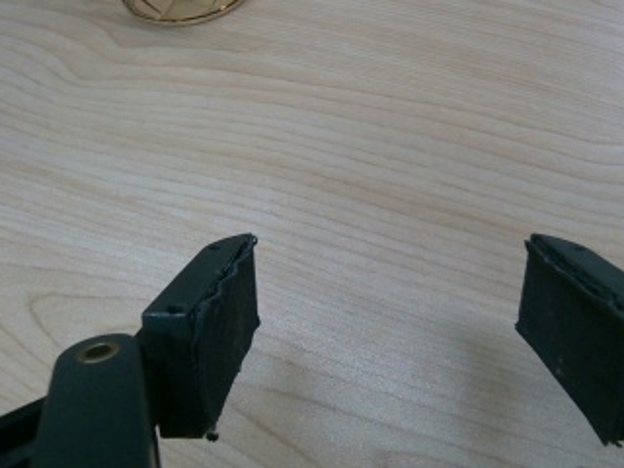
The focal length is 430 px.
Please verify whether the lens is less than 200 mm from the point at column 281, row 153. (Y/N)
Y

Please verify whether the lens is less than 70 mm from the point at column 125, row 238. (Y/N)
N

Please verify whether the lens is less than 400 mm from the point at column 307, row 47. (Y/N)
Y

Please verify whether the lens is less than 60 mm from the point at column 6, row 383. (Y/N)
N

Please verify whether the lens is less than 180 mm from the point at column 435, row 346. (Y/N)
Y

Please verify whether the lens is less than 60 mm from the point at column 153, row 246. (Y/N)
N

